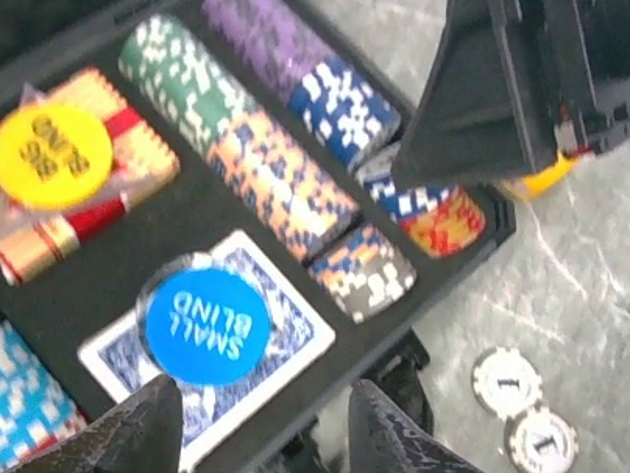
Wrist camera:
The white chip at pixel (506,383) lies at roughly 364 millimeters from the camera.
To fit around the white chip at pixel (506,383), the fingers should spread 37 millimeters.
